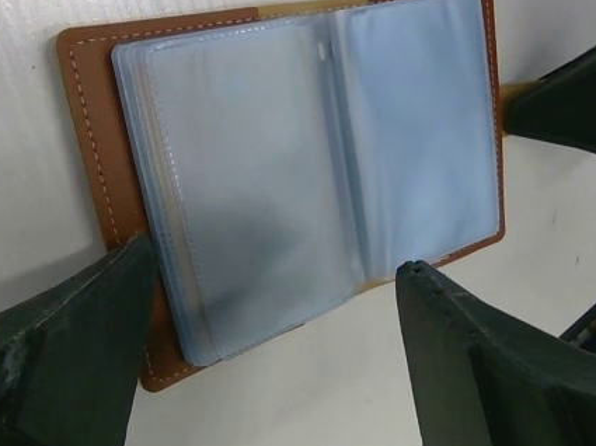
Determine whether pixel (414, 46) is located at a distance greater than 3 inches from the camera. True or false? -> True.
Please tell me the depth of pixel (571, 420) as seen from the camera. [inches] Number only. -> 2.3
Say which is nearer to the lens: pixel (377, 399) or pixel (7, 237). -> pixel (7, 237)
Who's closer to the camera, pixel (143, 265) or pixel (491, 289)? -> pixel (143, 265)
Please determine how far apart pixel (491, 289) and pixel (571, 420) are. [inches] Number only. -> 8.0
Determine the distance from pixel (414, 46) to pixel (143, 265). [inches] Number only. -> 4.5
